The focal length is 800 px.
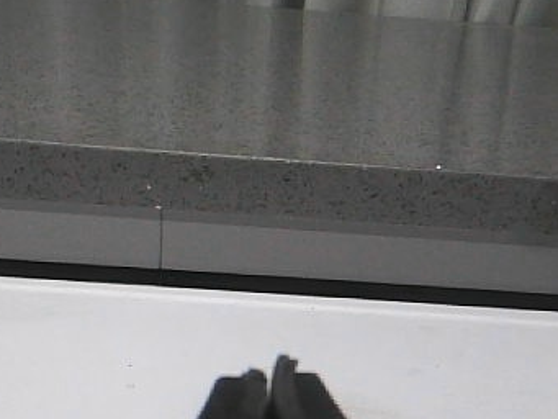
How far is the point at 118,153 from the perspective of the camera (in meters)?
0.50

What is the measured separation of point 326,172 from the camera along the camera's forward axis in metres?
0.51

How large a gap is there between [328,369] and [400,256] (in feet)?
0.36

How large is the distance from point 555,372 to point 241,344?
189mm

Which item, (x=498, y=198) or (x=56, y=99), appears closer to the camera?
(x=498, y=198)

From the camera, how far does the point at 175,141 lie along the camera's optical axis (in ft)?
1.73

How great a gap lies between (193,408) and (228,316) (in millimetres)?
98

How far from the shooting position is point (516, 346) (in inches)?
19.92

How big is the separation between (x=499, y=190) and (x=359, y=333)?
0.414 feet

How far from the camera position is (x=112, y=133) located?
0.53m

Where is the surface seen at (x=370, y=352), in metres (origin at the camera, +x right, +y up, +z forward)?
(0.056, -0.088, 0.488)

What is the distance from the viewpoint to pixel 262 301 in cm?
53.6

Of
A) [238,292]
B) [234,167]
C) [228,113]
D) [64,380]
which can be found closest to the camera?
[64,380]

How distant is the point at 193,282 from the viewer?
552 mm

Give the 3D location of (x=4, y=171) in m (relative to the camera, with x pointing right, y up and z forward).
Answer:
(-0.174, 0.024, 0.509)

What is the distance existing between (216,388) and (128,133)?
0.43 m

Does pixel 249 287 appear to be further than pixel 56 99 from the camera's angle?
No

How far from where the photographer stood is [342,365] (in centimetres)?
47.3

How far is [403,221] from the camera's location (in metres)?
0.52

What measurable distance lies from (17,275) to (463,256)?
0.999 feet

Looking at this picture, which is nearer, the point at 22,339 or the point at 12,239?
the point at 22,339

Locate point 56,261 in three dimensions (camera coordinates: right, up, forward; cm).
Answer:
(-15.2, -3.5, 54.4)

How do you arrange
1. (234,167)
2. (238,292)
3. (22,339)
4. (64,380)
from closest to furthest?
(64,380), (22,339), (234,167), (238,292)
